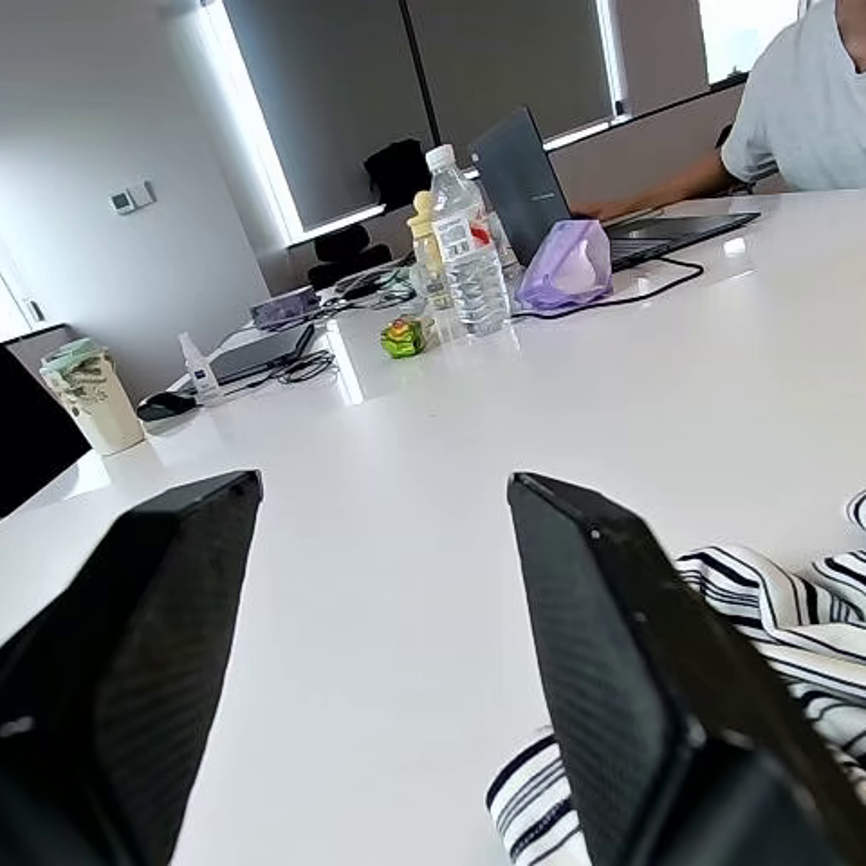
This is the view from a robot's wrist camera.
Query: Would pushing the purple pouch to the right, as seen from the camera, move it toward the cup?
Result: no
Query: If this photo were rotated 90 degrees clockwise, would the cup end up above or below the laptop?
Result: above
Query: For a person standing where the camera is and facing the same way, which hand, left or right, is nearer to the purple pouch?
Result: right
